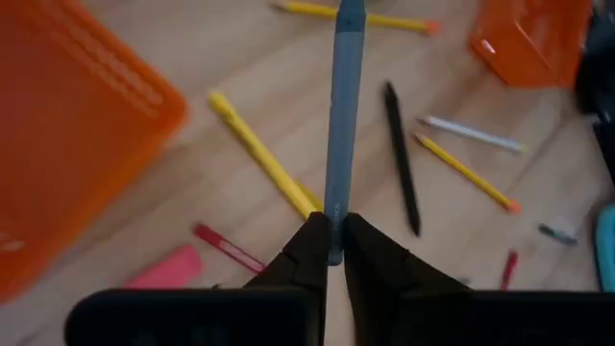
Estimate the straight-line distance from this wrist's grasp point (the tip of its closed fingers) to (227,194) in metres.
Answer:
0.125

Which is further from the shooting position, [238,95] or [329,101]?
[329,101]

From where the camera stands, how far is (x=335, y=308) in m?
0.251

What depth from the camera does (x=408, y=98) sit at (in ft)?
0.974

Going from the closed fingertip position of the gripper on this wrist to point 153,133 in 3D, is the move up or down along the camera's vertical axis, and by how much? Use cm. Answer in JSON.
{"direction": "up", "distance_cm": 4.5}

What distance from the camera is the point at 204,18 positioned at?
0.693 feet

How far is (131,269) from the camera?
0.611ft

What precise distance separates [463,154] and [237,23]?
257 mm

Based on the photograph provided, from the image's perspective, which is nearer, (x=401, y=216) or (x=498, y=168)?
(x=401, y=216)

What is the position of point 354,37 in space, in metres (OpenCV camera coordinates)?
(0.012, -0.036, 0.080)

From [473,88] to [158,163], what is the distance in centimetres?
32.6

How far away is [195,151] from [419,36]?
243mm

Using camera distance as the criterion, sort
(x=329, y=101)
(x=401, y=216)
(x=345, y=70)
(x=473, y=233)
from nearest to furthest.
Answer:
1. (x=345, y=70)
2. (x=329, y=101)
3. (x=401, y=216)
4. (x=473, y=233)

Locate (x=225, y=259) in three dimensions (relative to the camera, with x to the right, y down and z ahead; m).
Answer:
(-0.057, 0.057, 0.212)

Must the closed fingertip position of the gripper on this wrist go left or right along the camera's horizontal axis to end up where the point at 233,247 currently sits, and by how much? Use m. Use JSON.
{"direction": "left", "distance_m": 0.063}

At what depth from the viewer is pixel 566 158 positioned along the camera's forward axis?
432 millimetres

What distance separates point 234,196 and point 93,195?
8.2 cm

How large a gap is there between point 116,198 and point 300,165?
0.124 metres

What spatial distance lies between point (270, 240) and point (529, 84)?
0.340 m

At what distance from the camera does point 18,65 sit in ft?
0.533

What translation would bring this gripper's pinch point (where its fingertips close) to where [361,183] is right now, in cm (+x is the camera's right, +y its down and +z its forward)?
(3.5, -1.3, 15.8)

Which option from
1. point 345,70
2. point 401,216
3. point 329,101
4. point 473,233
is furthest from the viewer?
point 473,233

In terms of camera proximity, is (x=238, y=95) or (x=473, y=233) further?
(x=473, y=233)

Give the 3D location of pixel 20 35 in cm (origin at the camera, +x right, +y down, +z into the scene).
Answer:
(-15.2, -7.4, 16.3)

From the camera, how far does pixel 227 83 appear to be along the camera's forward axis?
21.7 centimetres

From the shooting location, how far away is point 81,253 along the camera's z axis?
0.575 feet

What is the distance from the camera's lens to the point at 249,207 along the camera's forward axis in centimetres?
22.2
